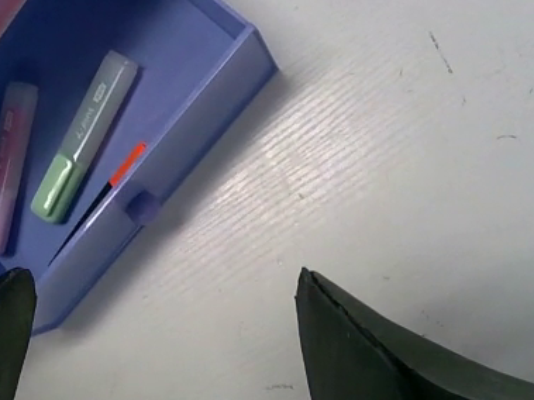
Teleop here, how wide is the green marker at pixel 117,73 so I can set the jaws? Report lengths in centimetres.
roughly 2 cm
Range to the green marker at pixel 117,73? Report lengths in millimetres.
About 347 mm from the camera.
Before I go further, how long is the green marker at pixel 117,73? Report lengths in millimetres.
It's about 116 mm long.
